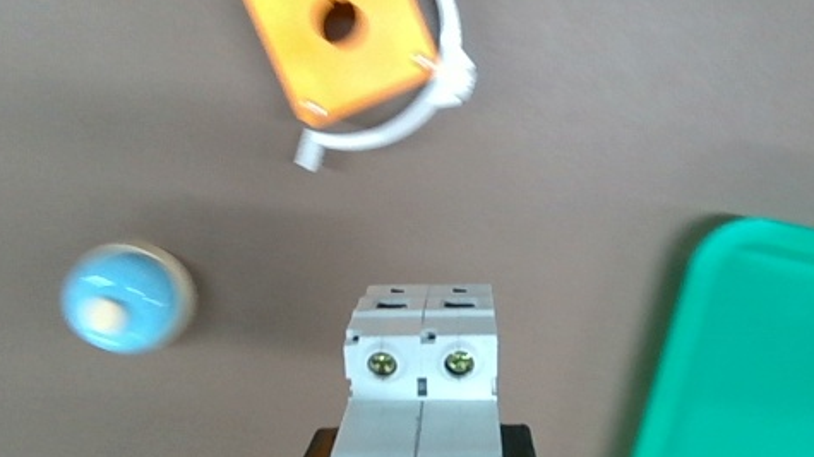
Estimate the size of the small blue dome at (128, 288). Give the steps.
True size ≈ 6.2 cm
Opposite edges: (128, 243), (128, 353)
Size in the image = 353 − 243 = 110 px
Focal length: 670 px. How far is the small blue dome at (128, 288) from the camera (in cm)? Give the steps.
Depth = focal length × true size ÷ size in the image = 670 × 6.2 ÷ 110 = 37.8 cm
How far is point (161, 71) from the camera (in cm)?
37.3
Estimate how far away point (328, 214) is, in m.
0.392
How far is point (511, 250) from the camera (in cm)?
39.9
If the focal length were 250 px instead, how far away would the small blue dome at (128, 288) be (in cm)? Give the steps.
Depth = focal length × true size ÷ size in the image = 250 × 6.2 ÷ 110 = 14.1 cm
